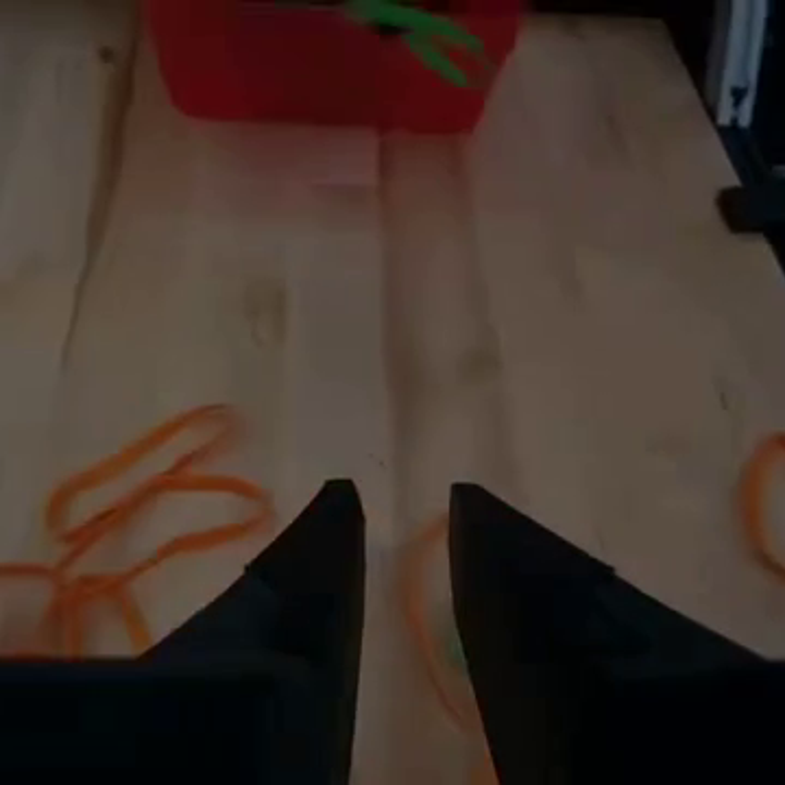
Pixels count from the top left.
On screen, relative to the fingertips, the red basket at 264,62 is higher.
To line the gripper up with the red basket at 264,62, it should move 53 mm to the left and 93 mm up.
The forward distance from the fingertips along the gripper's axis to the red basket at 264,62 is 282 mm.
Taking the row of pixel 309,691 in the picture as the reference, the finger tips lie above it.
